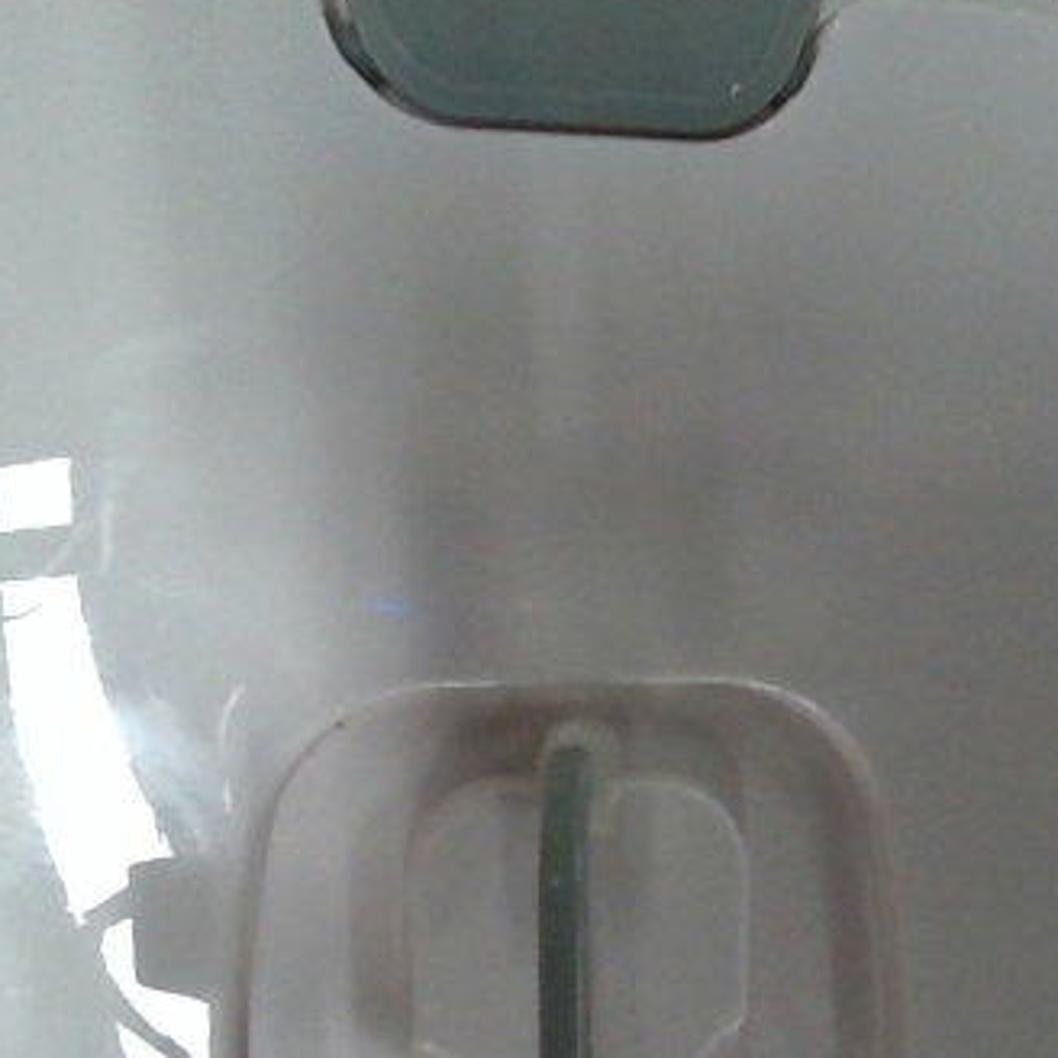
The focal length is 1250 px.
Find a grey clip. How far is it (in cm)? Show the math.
Pixel: (575, 14)
Endpoints: (353, 17), (814, 17)
Size in the image = 814 - 353 = 461 px
Physical size ≈ 6.4 cm
Distance from the camera = focal length × physical size / size in the image = 1250 × 6.4 / 461 = 17.4 cm
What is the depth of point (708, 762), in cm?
20.0
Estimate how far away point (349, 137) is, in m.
0.174
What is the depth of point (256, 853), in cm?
18.8
